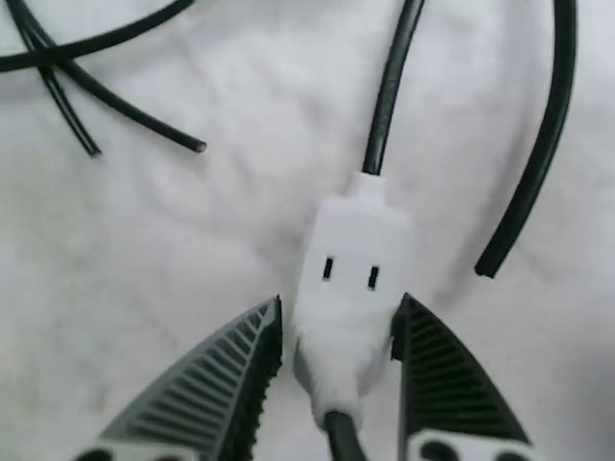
Question: Give me the width of the white plug near x=356, y=276, please.
1) 1.3cm 2) 2.6cm 3) 5.1cm 4) 10.1cm
Answer: 2

Question: From the image, estimate how long the white plug near x=356, y=276 really is.
1) 9.9cm 2) 5.8cm
Answer: 2

